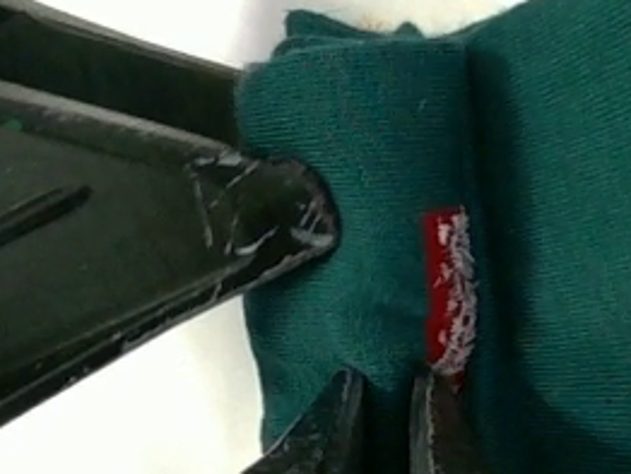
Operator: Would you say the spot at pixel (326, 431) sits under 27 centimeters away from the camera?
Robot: Yes
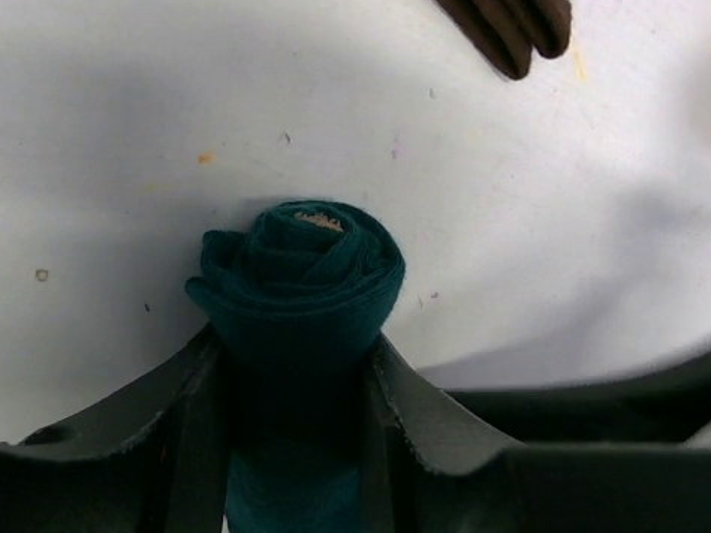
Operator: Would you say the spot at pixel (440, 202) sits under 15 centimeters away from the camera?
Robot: No
